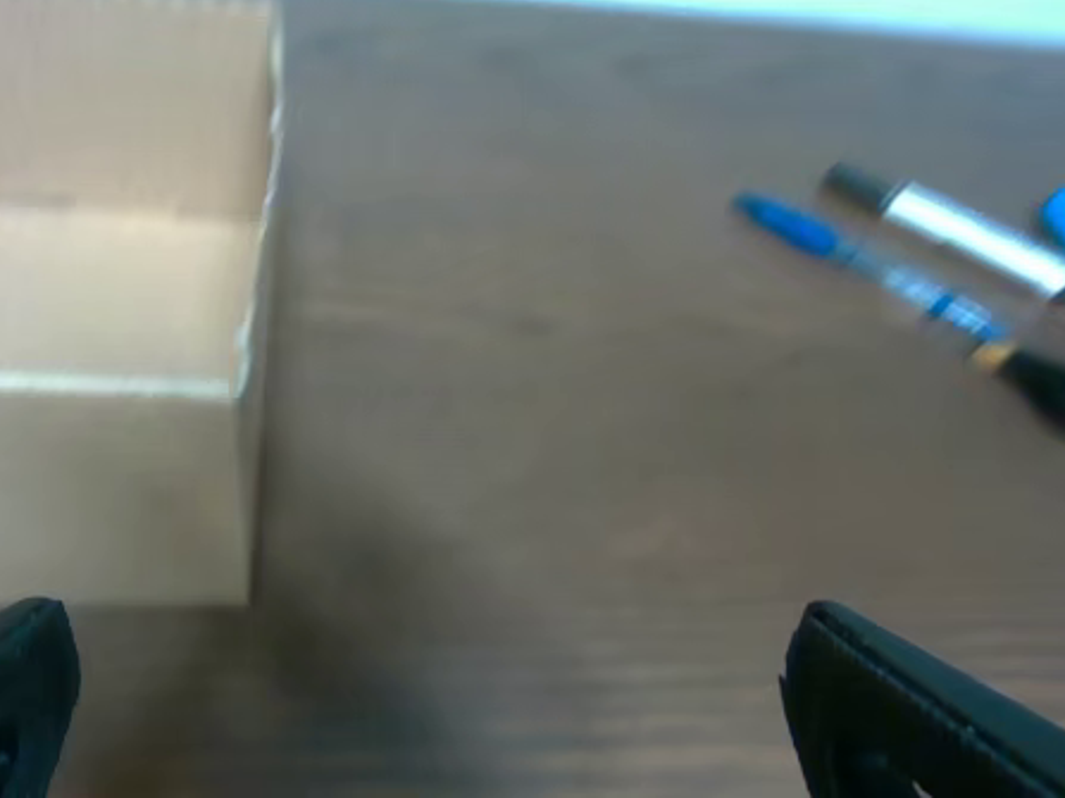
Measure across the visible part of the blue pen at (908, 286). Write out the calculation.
True size ≈ 14.5 cm
Edges: (739, 195), (1005, 339)
Apparent size = √((1005 − 739)² + (339 − 195)²) = 302 px
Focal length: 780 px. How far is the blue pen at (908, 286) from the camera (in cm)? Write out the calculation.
Distance = focal length × true size ÷ apparent size = 780 × 14.5 ÷ 302 = 37.5 cm
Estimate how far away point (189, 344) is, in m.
0.295
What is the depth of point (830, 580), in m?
0.267
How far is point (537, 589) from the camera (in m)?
0.249
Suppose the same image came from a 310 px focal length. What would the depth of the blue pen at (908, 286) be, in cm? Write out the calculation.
Distance = focal length × true size ÷ apparent size = 310 × 14.5 ÷ 302 = 14.9 cm
